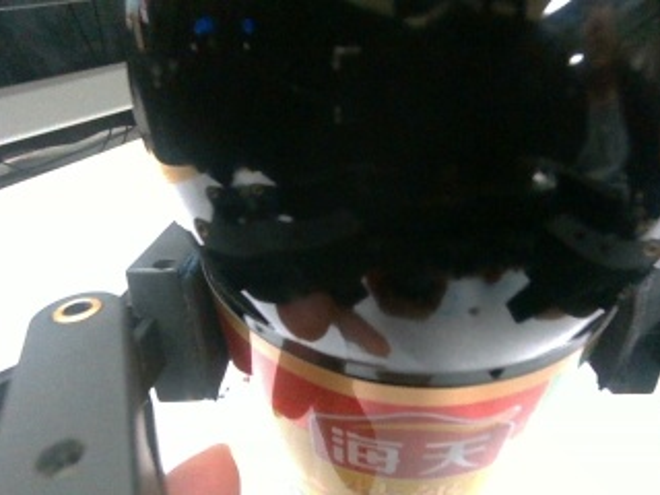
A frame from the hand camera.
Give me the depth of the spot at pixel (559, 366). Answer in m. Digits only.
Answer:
0.066
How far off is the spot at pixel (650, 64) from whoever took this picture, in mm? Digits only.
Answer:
39
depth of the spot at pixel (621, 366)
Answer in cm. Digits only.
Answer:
8.2
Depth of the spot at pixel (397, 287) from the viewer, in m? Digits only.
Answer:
0.053
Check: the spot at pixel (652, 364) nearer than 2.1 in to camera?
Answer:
no
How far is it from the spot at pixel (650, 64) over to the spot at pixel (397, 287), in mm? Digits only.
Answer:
34
